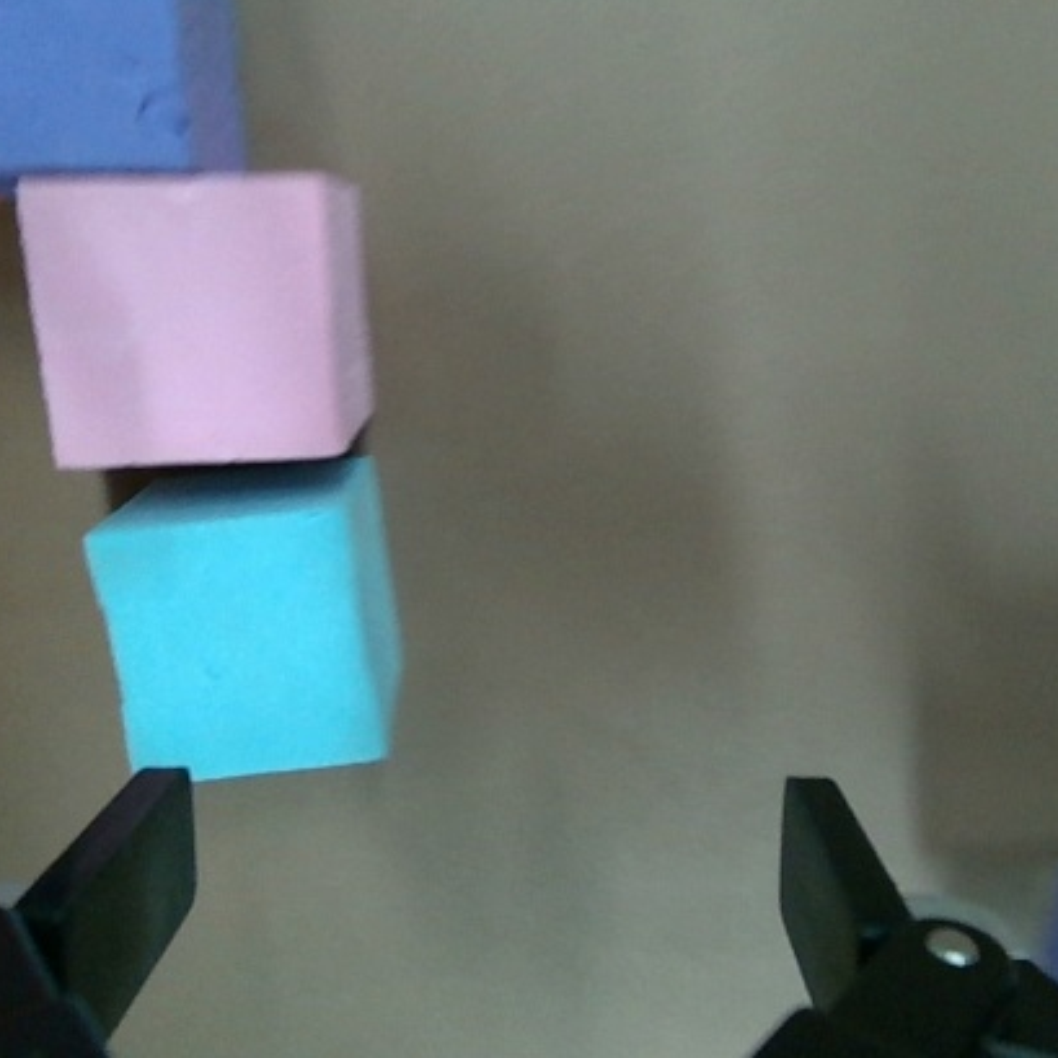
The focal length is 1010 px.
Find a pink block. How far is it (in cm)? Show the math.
Location: (197, 306)
Edge pixels: (191, 176), (201, 460)
Span in the image = √((201 - 191)² + (460 - 176)²) = 284 px
True span ≈ 5.7 cm
Depth = focal length × true span / span in the image = 1010 × 5.7 / 284 = 20.3 cm
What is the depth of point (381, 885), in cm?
29.3
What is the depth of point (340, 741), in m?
0.218
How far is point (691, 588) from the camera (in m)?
0.284
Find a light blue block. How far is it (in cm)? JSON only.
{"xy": [244, 578], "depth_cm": 21.0}
